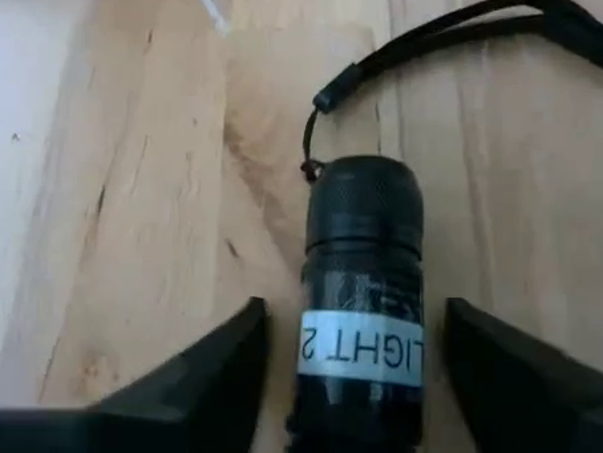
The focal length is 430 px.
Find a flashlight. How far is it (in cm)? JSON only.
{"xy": [363, 287], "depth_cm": 8.4}
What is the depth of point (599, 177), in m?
0.118
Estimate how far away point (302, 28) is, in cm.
13.2
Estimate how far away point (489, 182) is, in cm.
11.8
